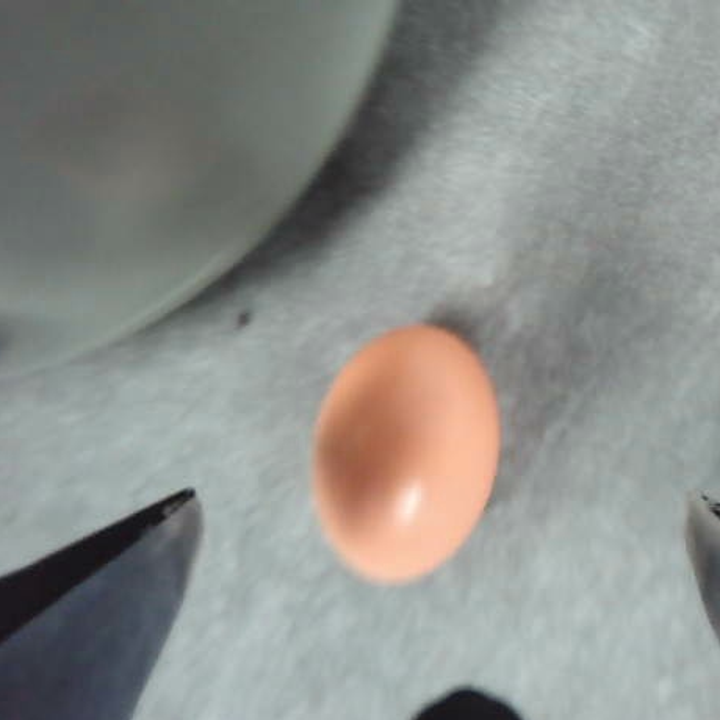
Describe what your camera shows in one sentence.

A brown egg lies on a light grey surface between two gripper fingertips, with part of a large, round, pale grey-green object at the upper left.

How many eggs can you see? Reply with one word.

One

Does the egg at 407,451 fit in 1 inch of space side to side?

no

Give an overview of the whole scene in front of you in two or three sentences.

A smooth, orange-brown egg rests on a light grey, slightly textured surface, with the tips of your gripper on either side of it. Part of a large, pale grey-green object with a curved edge fills the upper left corner and casts a shadow. A small dark speck lies near that edge, and a dark rounded shape shows at the bottom of the view.

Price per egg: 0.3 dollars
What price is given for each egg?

0.3 dollars

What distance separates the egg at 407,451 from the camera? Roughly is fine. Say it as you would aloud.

six inches

